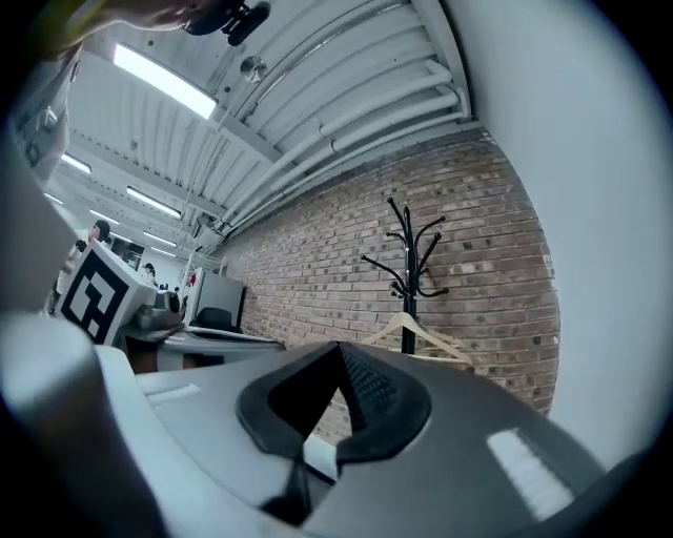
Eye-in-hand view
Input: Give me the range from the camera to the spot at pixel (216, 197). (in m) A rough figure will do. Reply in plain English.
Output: Measured from the camera, the spot at pixel (216, 197) is 2.16 metres away.
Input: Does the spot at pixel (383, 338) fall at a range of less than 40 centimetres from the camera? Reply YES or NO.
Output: NO
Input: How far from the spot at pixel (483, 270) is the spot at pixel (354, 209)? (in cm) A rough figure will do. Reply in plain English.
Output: The spot at pixel (354, 209) and the spot at pixel (483, 270) are 87 centimetres apart.
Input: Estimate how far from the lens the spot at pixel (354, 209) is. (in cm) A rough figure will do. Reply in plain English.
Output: The spot at pixel (354, 209) appears at a camera distance of 111 centimetres.
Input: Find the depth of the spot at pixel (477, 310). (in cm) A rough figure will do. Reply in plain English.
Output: The spot at pixel (477, 310) lies at roughly 54 centimetres from the camera.
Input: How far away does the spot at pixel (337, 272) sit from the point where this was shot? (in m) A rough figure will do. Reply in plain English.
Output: The distance from the camera to the spot at pixel (337, 272) is 1.04 metres.
